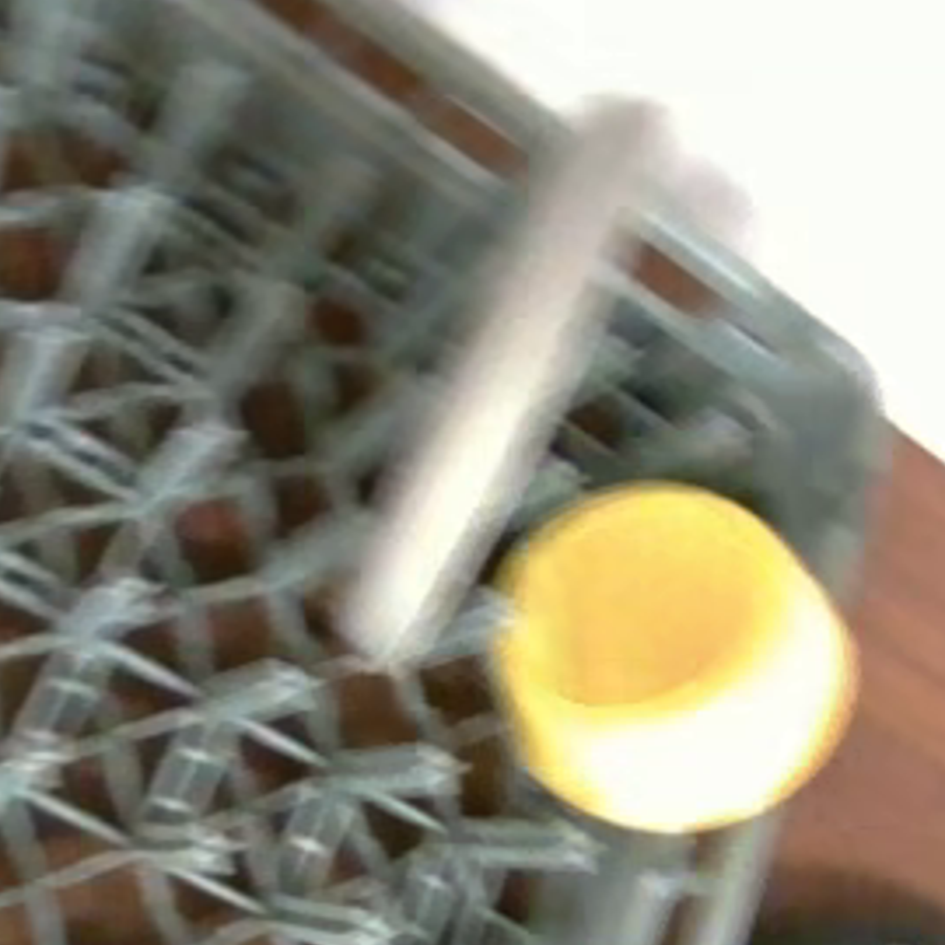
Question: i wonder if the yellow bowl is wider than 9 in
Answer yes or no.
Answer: No.

